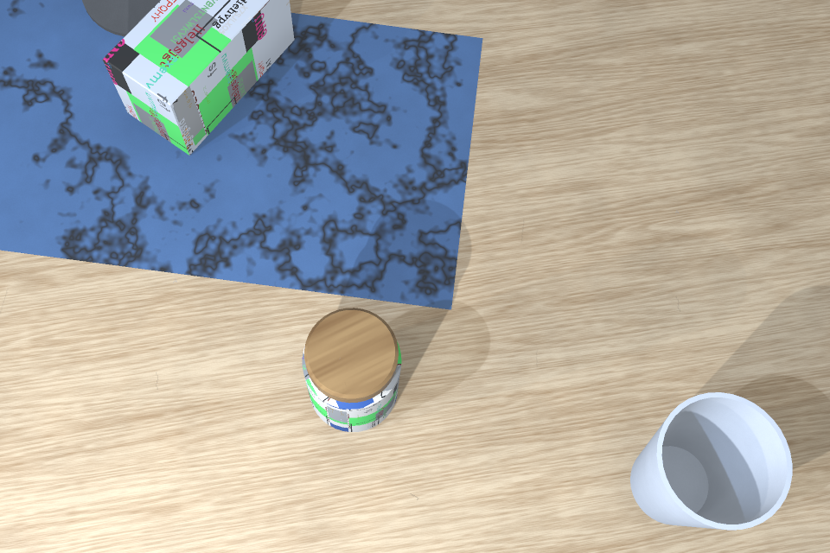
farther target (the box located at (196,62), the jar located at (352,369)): the box
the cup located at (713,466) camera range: 61.9 cm
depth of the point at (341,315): 55.6 cm
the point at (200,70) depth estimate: 63.7 cm
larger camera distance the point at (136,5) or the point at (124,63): the point at (136,5)
